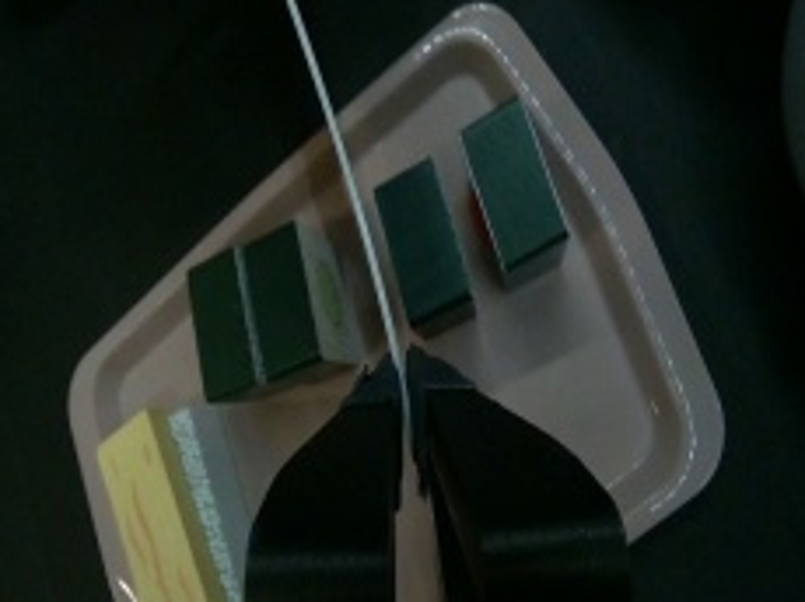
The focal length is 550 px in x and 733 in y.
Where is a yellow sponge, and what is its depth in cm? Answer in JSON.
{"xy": [180, 596], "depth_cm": 18.8}
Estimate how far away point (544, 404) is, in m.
0.20
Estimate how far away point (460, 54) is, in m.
0.21
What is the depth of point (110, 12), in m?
0.27
